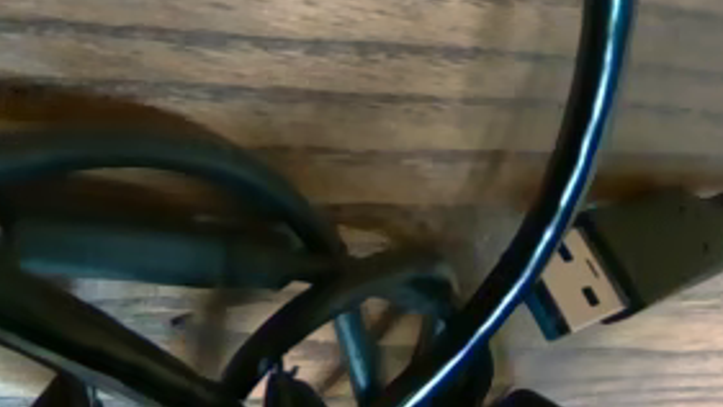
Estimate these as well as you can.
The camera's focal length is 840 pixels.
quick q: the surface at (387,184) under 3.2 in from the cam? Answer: No
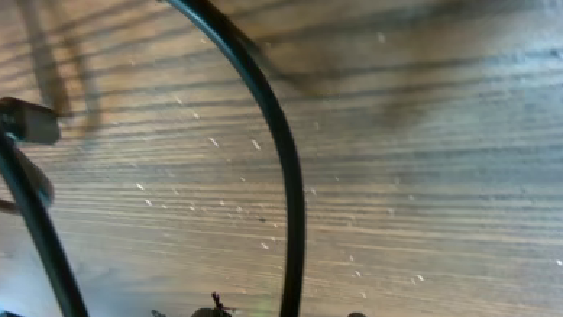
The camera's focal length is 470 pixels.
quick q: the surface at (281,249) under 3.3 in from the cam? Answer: No
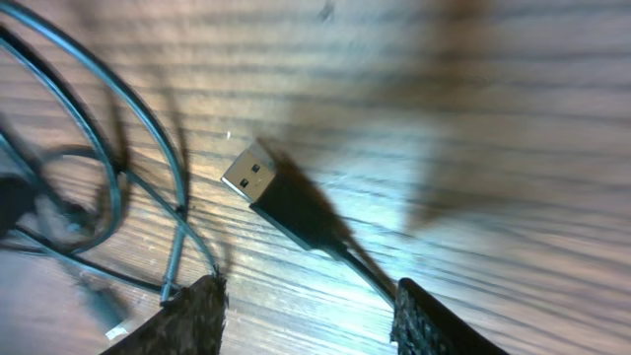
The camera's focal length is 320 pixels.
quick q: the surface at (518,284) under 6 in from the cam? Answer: Yes
